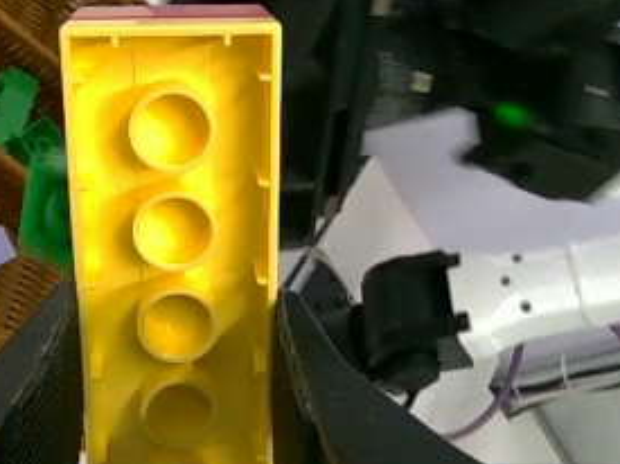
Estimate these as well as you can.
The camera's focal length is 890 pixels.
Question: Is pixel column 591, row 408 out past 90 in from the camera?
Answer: no

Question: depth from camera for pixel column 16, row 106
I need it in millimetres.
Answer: Its depth is about 500 mm.

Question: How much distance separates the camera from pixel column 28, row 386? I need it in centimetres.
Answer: Looks like 10 cm.

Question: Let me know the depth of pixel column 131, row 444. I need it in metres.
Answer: Somewhere near 0.15 m.

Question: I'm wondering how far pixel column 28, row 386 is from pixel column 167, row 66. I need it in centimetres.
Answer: About 5 cm apart.

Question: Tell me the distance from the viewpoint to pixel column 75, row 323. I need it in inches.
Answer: 5 in or so.

